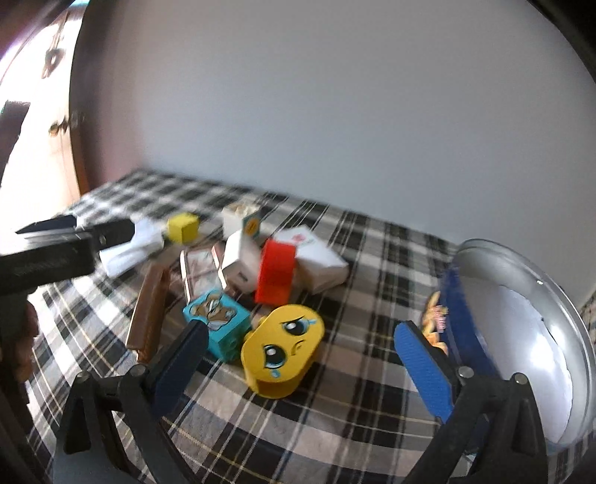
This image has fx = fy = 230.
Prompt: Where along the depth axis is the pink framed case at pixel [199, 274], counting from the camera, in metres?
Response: 0.212

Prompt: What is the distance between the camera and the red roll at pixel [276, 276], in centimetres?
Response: 18.1

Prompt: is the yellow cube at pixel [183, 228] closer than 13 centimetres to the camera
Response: No.

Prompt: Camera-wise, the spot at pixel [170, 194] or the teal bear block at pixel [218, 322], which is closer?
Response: teal bear block at pixel [218, 322]

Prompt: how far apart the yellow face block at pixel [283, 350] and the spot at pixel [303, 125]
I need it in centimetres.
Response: 34.3

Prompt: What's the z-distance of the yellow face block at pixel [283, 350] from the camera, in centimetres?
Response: 13.2

